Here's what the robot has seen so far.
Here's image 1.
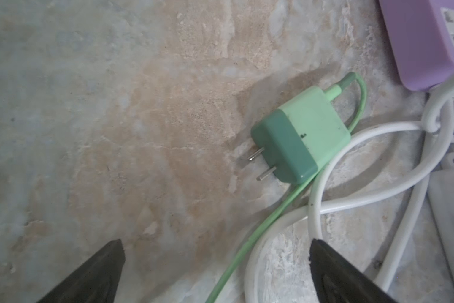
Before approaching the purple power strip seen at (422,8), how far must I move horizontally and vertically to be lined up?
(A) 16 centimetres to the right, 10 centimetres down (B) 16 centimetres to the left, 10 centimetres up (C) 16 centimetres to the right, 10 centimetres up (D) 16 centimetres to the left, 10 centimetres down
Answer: C
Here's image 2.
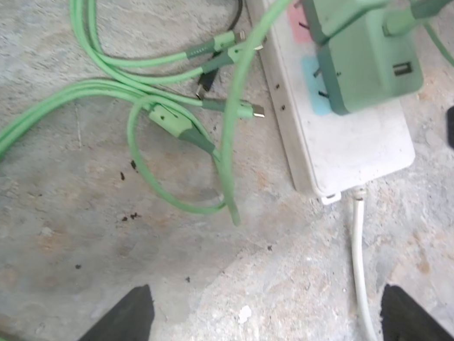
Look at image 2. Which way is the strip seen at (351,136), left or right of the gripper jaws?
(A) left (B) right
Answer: B
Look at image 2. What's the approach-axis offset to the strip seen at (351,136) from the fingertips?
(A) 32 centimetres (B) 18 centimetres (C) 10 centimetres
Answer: C
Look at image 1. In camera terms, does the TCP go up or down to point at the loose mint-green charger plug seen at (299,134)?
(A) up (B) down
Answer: A
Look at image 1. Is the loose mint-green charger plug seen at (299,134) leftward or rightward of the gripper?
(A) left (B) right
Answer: B
